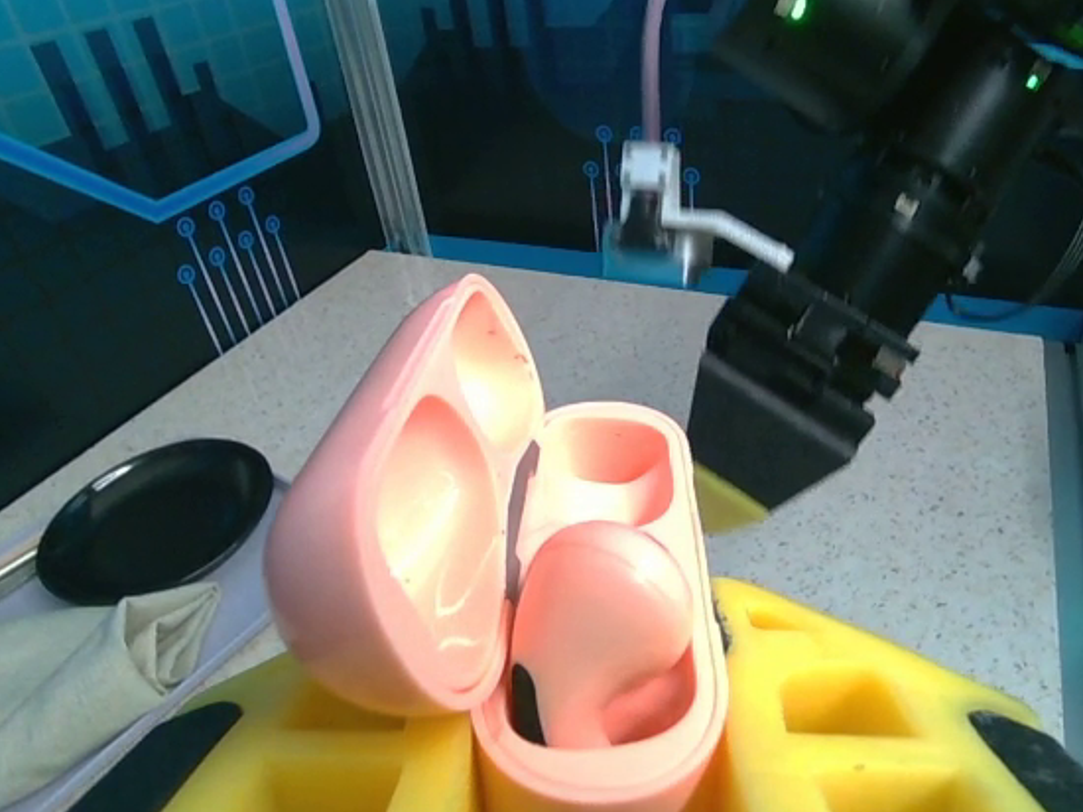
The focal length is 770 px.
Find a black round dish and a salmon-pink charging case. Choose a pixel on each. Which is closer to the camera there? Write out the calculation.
Black round dish: pixel (172, 513), depth ≈ 53.0 cm
Salmon-pink charging case: pixel (386, 544), depth ≈ 6.3 cm
Compare the depths: 6.3 < 53.0
Closer: salmon-pink charging case
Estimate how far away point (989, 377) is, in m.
0.59
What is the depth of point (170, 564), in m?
0.49
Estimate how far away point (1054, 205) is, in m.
0.63
